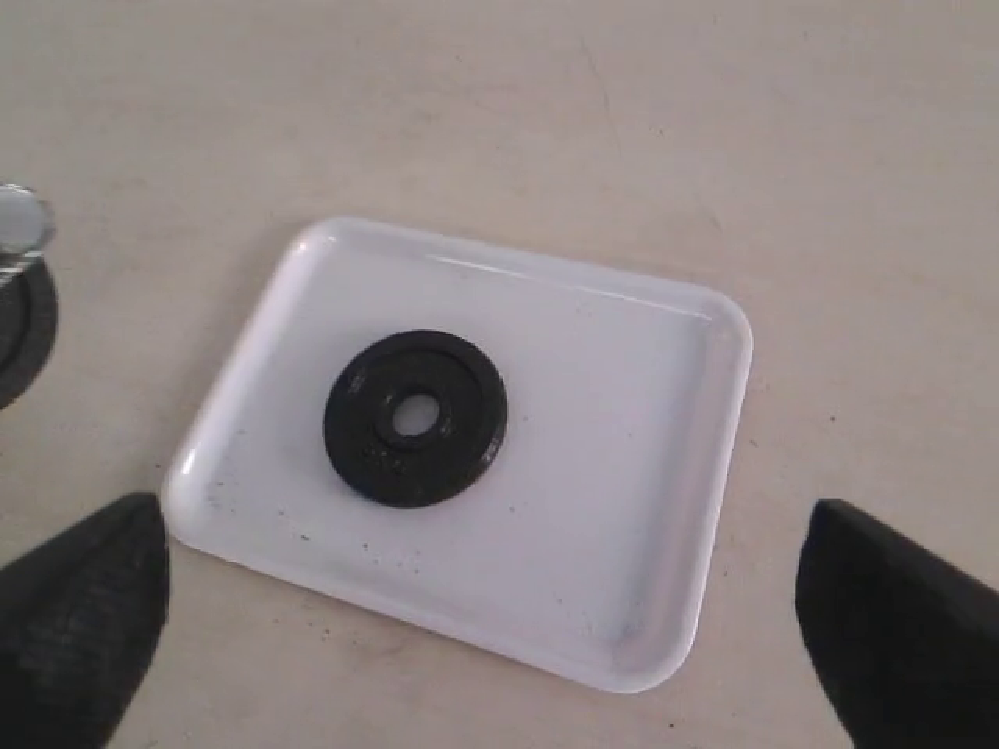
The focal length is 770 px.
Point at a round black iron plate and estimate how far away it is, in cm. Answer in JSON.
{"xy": [397, 468], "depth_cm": 36.5}
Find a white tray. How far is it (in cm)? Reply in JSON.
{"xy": [564, 565], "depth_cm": 34.4}
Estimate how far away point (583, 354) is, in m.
0.391
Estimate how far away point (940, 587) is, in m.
0.089
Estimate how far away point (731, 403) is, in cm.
36.5
